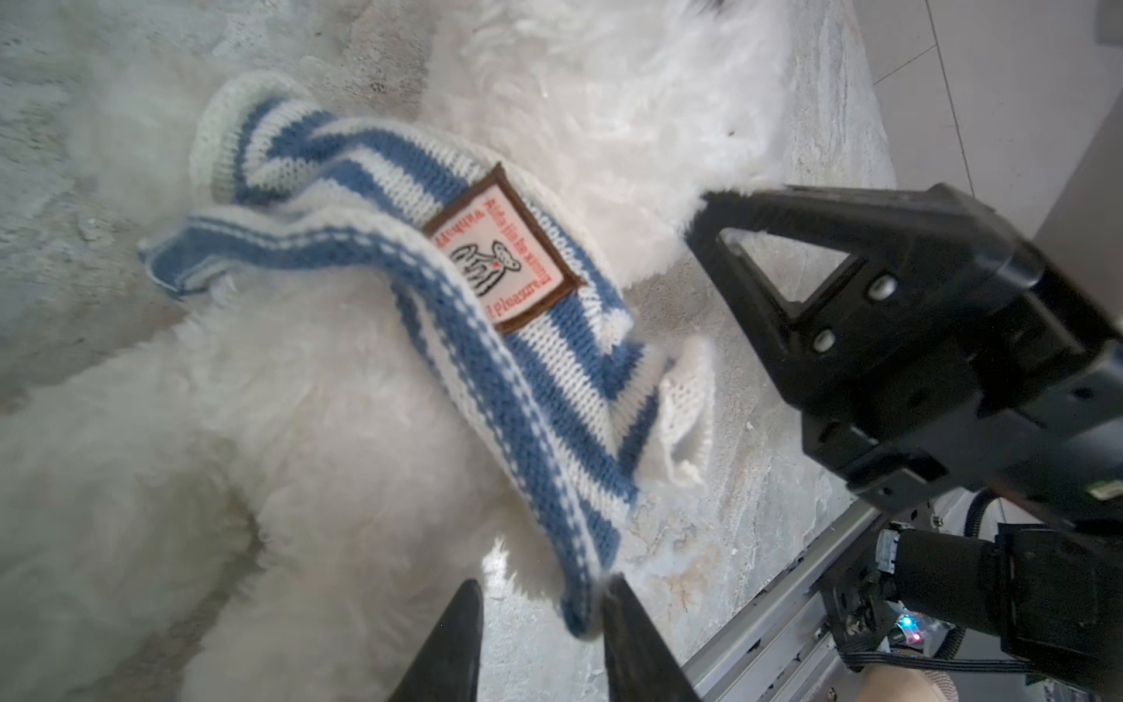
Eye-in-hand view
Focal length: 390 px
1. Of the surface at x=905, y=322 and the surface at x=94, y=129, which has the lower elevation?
surface at x=94, y=129
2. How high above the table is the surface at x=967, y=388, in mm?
146
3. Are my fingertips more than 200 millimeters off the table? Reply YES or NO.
NO
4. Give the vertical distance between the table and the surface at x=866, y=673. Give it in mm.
19
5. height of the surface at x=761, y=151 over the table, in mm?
115
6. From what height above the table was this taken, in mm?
182
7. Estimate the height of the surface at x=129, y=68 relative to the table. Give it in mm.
0
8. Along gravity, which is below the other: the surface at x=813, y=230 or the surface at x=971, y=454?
surface at x=813, y=230
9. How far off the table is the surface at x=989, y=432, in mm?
149
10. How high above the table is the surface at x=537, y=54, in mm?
104
